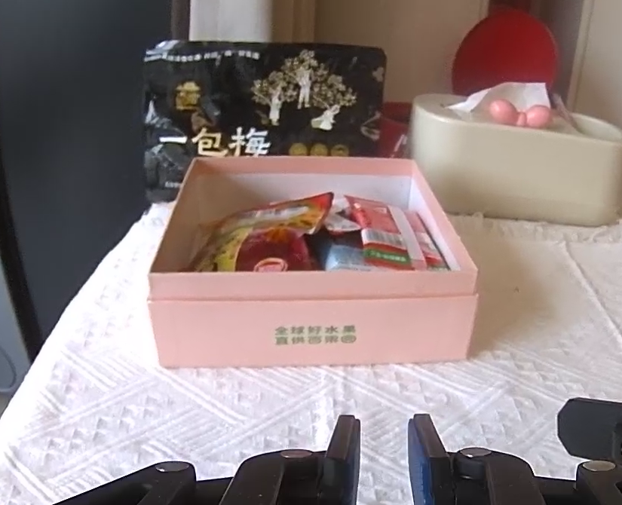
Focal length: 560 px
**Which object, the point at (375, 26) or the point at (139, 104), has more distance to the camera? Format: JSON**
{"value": "point at (375, 26)"}

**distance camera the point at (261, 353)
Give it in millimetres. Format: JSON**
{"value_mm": 340}

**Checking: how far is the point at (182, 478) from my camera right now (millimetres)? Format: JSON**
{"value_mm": 90}

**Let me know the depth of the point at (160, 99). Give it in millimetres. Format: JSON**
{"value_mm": 537}

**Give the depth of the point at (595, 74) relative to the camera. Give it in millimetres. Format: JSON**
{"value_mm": 990}

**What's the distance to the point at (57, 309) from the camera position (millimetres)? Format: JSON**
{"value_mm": 901}

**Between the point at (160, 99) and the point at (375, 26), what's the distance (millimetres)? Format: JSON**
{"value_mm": 490}

